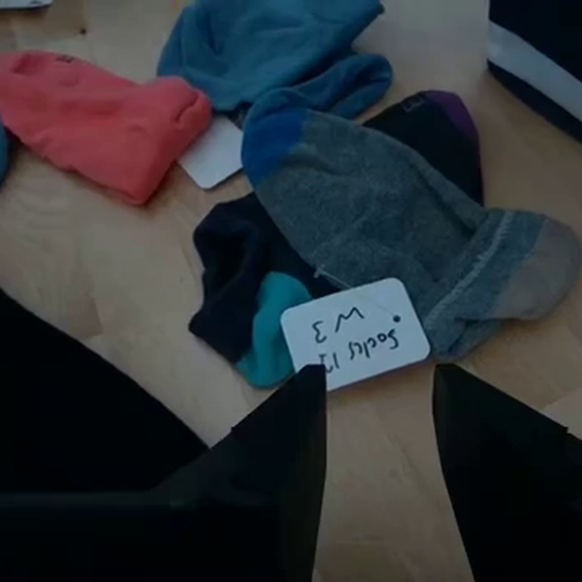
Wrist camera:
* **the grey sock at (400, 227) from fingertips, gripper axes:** 1 inch right, 0 inches up, 5 inches forward.
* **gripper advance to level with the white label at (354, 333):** 3 inches.
